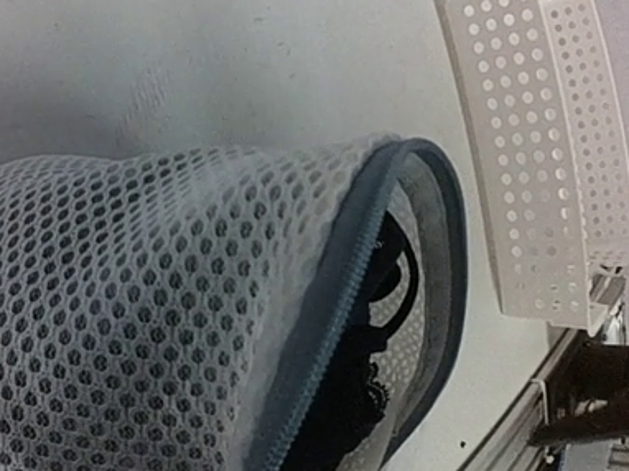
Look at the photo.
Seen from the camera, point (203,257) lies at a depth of 4.0 in.
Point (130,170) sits 4.9 in from the camera.
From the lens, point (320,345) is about 3.3 in away.
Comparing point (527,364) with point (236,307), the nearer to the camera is point (236,307).
